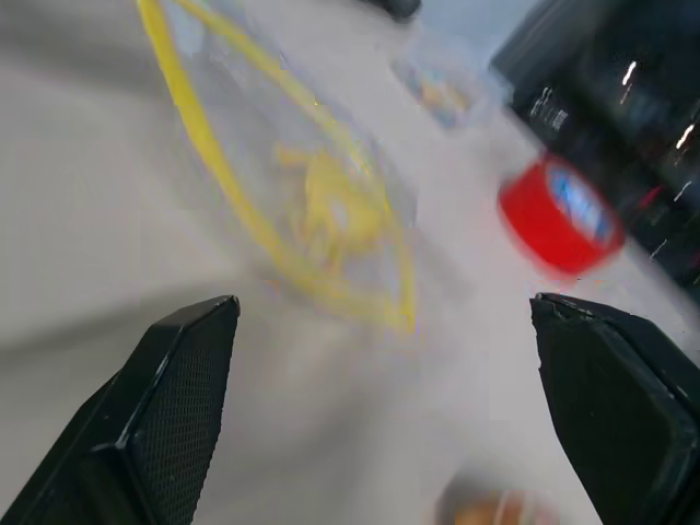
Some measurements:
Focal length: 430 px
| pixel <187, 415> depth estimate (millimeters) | 71 |
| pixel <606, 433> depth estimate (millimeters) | 70 |
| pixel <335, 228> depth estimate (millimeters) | 230 |
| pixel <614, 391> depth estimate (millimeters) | 68 |
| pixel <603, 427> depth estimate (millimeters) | 70 |
